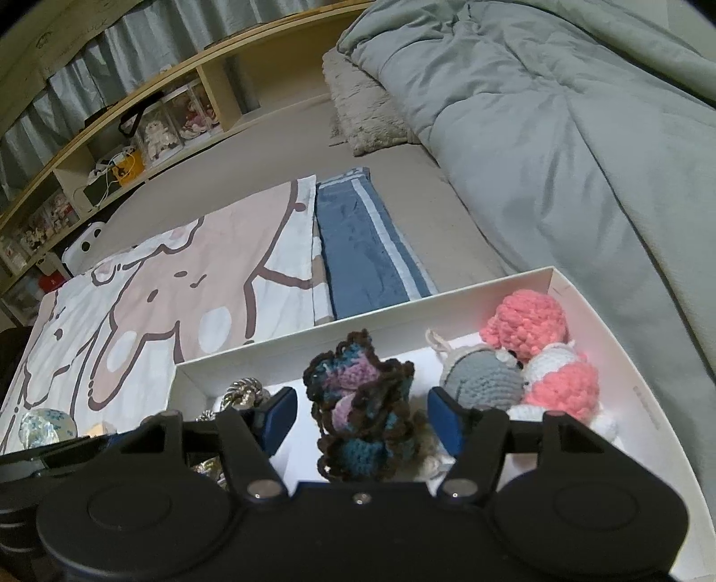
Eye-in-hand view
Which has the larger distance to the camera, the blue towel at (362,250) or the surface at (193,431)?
blue towel at (362,250)

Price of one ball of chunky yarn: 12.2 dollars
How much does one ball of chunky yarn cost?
One ball of chunky yarn costs 12.2 dollars.

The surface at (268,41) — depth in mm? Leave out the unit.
847

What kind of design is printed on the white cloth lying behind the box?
It has cartoon characters with simple faces, drawn with brown outlines.

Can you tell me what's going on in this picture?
A black gripper with blue-tipped fingers is positioned at a white box of crocheted items, with a bed and a curved wooden shelf in the background.

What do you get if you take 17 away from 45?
Taking 17 away from 45 leaves 28.

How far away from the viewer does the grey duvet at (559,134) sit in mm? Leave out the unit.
250

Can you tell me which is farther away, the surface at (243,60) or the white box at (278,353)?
surface at (243,60)

